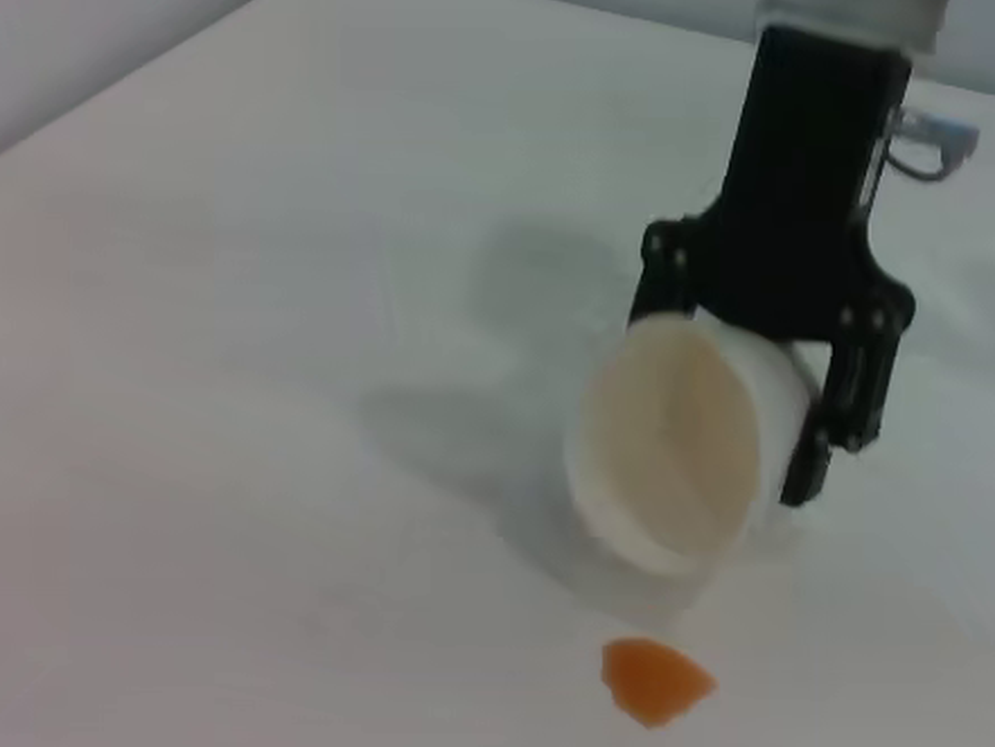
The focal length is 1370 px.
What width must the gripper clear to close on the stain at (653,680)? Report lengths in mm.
31
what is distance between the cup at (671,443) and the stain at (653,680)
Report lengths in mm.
74
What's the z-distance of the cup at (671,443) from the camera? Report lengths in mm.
435
